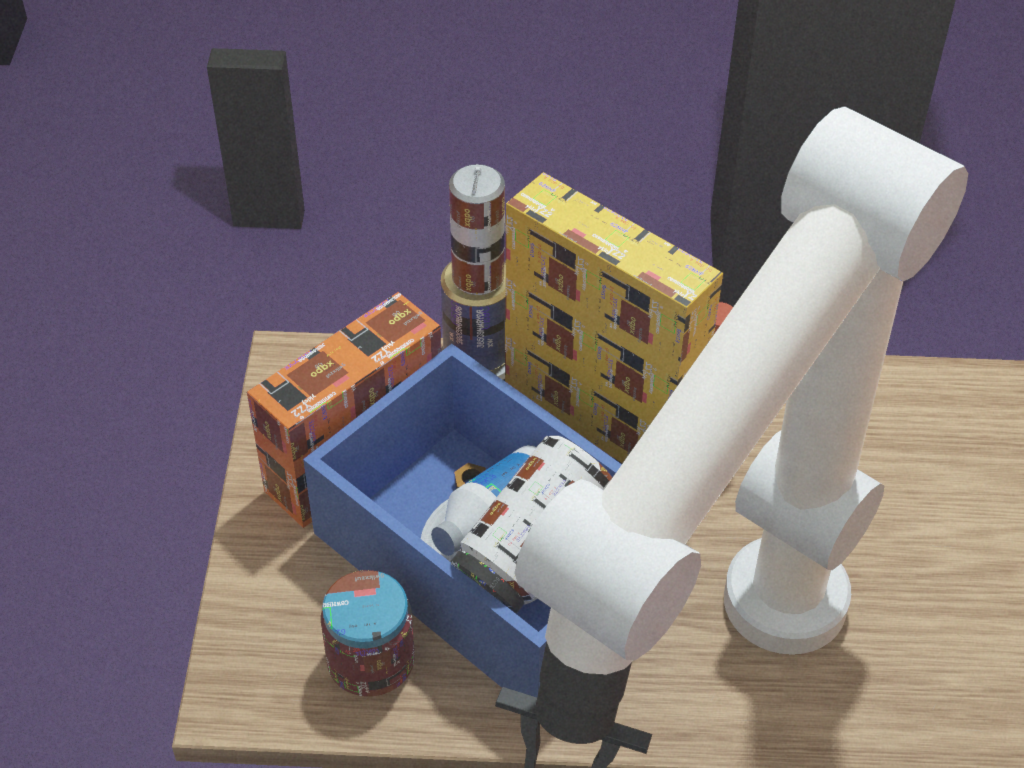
Give me the range from the camera to the can at <477, 230>. [cm] A rough figure will do. Digits only. 161
Range to the box at <334, 392>? [cm] A rough figure will do. Digits only. 159
Quick one: depth of the jar at <367, 633>? [cm] A rough figure will do. Digits only. 149
What depth would a depth sensor at the camera report for the surface at <334, 619>? [cm] A rough figure will do. Digits only. 150
From the viewpoint of this shot, is the surface at <743, 615> under 400 centimetres away? (Y/N) Y.
Between the surface at <465, 239> and the surface at <913, 48>, what's closest to the camera? surface at <465, 239>
what is distance of the surface at <879, 217> to the camera
[cm] A rough figure will do. Digits only. 115
